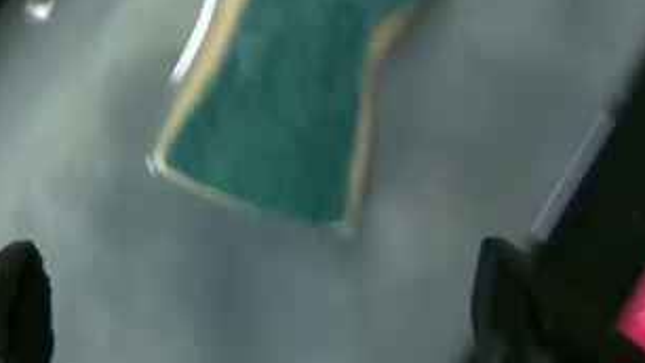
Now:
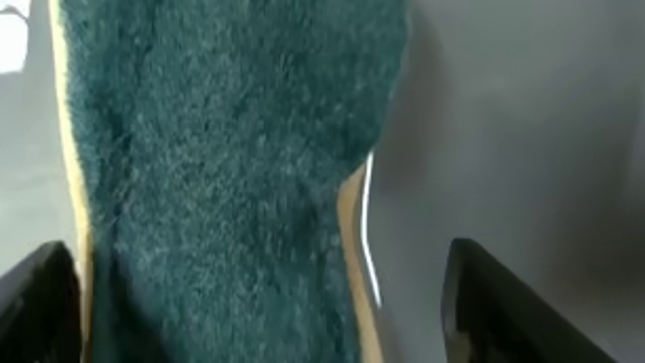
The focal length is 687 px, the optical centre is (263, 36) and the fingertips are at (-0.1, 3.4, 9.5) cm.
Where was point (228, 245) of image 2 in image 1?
[319, 22]
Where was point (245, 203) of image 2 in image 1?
[334, 7]
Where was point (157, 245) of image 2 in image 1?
[282, 9]
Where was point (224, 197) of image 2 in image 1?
out of view
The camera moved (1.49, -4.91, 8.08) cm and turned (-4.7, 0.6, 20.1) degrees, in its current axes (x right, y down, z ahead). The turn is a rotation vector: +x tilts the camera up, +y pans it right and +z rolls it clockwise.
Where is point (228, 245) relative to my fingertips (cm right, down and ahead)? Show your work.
Match in image 1: (319, 22)
Lens distortion: small
With the camera's turn undone = (319, 22) rotated by (4.7, -0.6, -20.1) degrees = (294, -51)
Parallax in y = -51 − 245 = -296 px
Pixels from centre = -51 − 36 = -87 px
Depth = (focal length × move down − pixels from centre × move ahead) / parallax = (687 × (-4.91) − (-87) × 8.08) / (-296) = (-3373.17 − (-702.96)) / (-296) = -2670.21 / (-296) = 9.0 cm
Right of the camera = (x − centre x) × depth / focal length = (228 − 263) × 9.0 / 687 = -0.5 cm
Down from the camera = (y − centre y) × depth / focal length = (245 − 36) × 9.0 / 687 = 2.7 cm
From the fingertips = (right, down, depth) − fingertips = (-0.5, 2.7, 9.0) − (-0.1, 3.4, 9.5) = (-0.4, -0.7, -0.5) cm
Would the fingertips close on that exact spot? yes
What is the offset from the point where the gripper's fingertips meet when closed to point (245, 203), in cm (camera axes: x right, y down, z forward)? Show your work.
Match in image 1: (334, 7)
Lens distortion: small
With the camera's turn undone = (334, 7) rotated by (4.7, -0.6, -20.1) degrees = (303, -70)
Parallax in y = -70 − 203 = -273 px
Pixels from centre = -70 − 36 = -106 px
Depth = (focal length × move down − pixels from centre × move ahead) / parallax = (687 × (-4.91) − (-106) × 8.08) / (-273) = (-3373.17 − (-856.48)) / (-273) = -2516.69 / (-273) = 9.2 cm
Right of the camera = (x − centre x) × depth / focal length = (245 − 263) × 9.2 / 687 = -0.2 cm
Down from the camera = (y − centre y) × depth / focal length = (203 − 36) × 9.2 / 687 = 2.2 cm
From the fingertips = (right, down, depth) − fingertips = (-0.2, 2.2, 9.2) − (-0.1, 3.4, 9.5) = (-0.1, -1.2, -0.3) cm
Would the fingertips close on that exact spot? maybe
